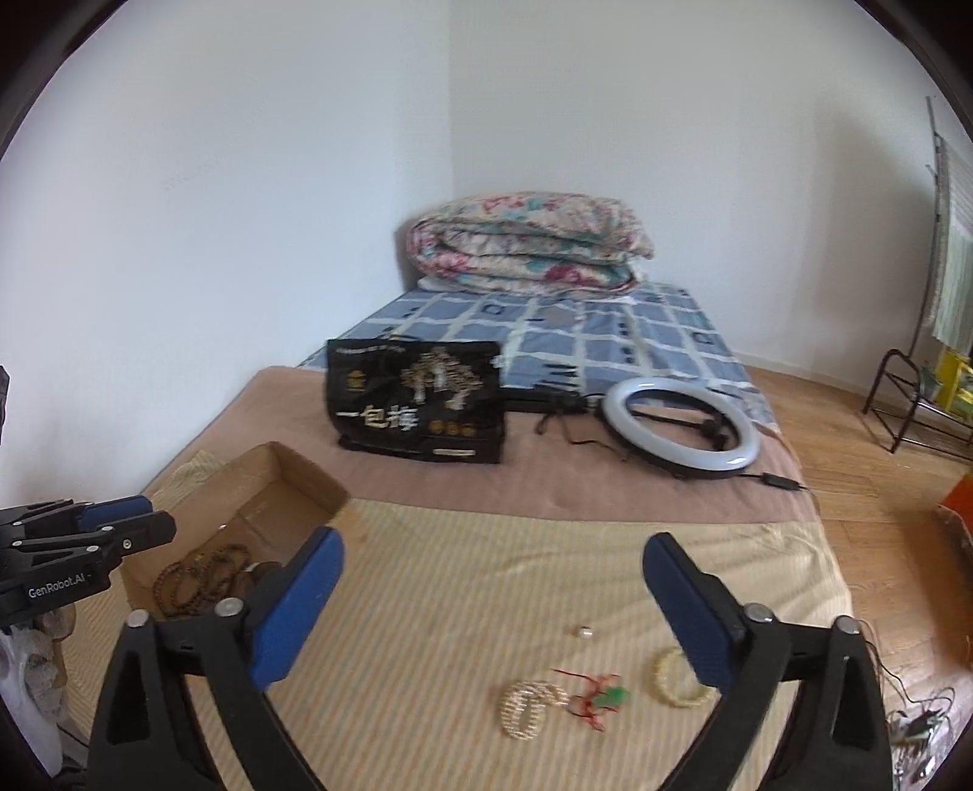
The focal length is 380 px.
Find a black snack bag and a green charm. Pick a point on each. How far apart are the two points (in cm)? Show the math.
Black snack bag: at (410, 399), depth ≈ 45.5 cm
Green charm: at (613, 696), depth ≈ 22.7 cm
Offset in the image plane ≈ 31.4 cm
Depth offset = 45.5 - 22.7 = 22.8 cm
Straight-line distance = sqrt(offset in the image plane^2 + depth offset^2) = sqrt(31.4^2 + 22.8^2) = 38.8 cm
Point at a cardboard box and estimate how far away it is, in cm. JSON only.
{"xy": [272, 495], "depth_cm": 40.0}
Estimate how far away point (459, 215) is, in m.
0.989
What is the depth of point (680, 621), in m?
0.075
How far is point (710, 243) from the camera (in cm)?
123.1
